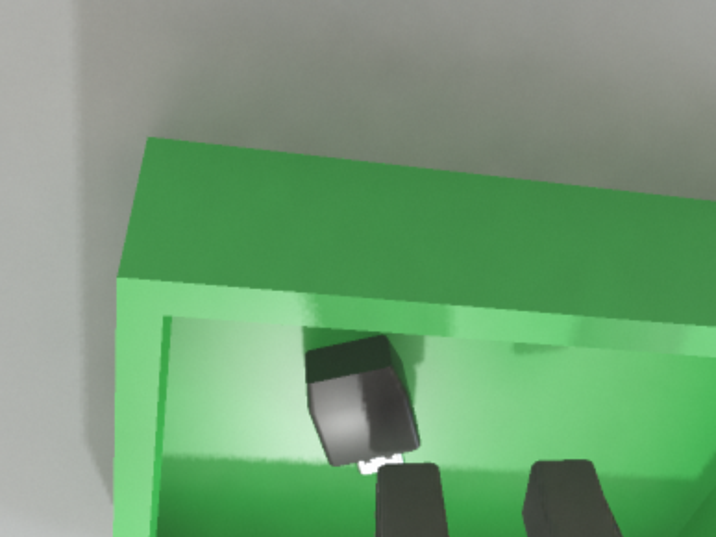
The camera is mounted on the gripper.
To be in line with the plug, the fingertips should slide 18 millimeters left.
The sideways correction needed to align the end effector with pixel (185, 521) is 50 millimeters left.
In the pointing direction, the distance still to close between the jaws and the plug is 5 millimeters.
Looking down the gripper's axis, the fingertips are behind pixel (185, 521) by 13 millimeters.
